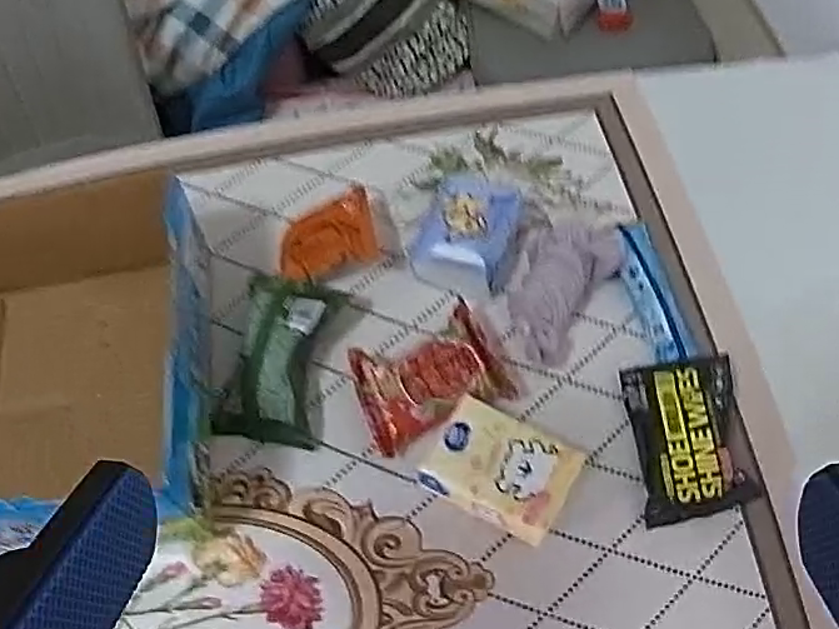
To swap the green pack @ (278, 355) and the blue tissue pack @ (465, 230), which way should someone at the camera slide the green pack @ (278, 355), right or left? right
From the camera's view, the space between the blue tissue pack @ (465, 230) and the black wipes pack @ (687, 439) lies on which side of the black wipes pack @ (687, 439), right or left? left
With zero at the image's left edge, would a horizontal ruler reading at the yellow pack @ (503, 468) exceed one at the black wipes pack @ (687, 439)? no
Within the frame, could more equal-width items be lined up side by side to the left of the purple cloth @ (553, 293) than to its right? yes
